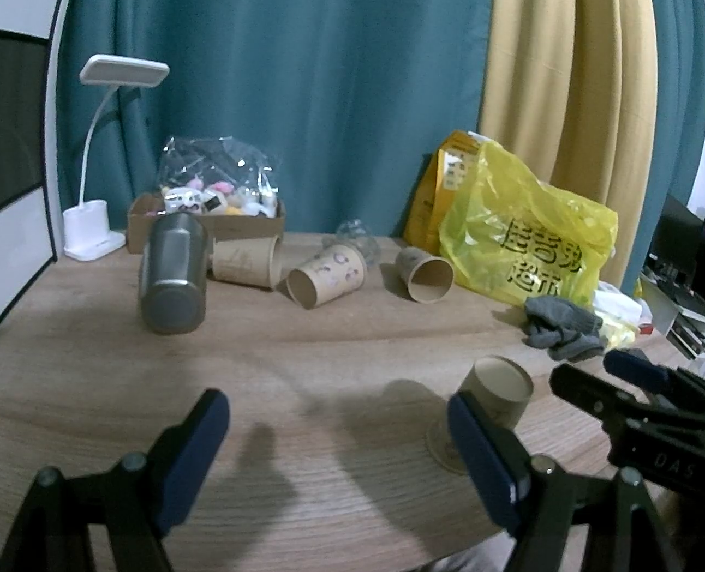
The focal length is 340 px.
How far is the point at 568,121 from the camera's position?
68.8 centimetres

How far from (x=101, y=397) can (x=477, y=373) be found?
311mm

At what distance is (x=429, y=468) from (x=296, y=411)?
0.397 ft

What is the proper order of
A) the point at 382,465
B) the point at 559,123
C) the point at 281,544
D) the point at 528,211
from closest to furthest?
the point at 281,544, the point at 382,465, the point at 528,211, the point at 559,123

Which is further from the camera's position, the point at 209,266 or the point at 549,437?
the point at 209,266

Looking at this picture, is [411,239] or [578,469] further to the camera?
[411,239]

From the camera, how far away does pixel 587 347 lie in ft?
1.228

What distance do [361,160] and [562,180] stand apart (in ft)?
1.882

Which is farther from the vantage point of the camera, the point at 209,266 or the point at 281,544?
the point at 209,266

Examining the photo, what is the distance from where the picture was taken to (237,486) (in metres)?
0.191

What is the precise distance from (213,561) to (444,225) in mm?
575

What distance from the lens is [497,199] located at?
0.519 m

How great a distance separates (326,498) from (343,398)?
103mm

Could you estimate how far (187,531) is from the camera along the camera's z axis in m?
0.149

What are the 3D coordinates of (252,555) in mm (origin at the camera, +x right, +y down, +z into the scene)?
(-59, 163, 148)

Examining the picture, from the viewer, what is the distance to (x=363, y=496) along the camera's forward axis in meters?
0.205

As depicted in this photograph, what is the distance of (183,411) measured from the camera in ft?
0.773

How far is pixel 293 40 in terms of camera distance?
1.523 ft

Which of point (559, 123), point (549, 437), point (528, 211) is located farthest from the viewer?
point (559, 123)

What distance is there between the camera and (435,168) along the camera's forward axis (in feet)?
1.977

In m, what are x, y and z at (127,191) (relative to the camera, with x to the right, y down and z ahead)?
(-0.393, -0.176, 0.482)

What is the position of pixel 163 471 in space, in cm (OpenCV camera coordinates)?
(-4.7, 4.6, 6.5)

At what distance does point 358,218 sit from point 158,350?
0.492 m
